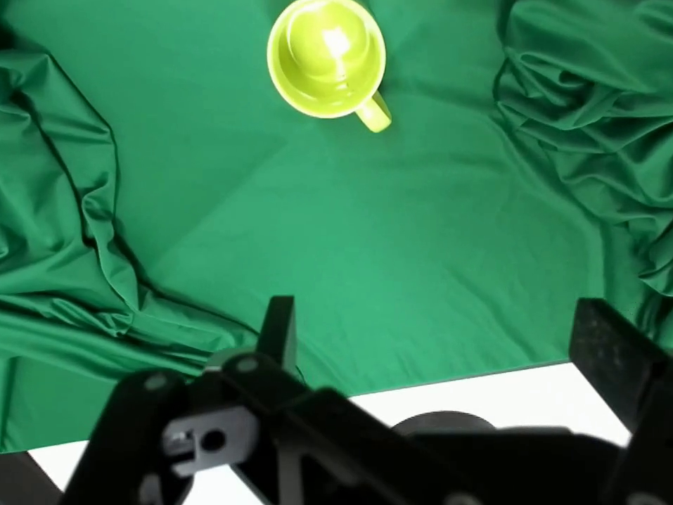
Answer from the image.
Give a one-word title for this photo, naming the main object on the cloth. Mug
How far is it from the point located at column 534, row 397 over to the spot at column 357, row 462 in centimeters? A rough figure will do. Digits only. 71
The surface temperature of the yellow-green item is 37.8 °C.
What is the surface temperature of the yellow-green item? Its surface temperature is 37.8 °C.
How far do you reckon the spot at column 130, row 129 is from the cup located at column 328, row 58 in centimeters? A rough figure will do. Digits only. 20
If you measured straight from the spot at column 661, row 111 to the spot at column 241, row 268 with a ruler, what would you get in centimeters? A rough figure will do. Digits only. 43
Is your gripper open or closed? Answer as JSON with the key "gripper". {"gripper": "open"}
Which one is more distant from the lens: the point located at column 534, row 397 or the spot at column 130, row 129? point located at column 534, row 397
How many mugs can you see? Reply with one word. One
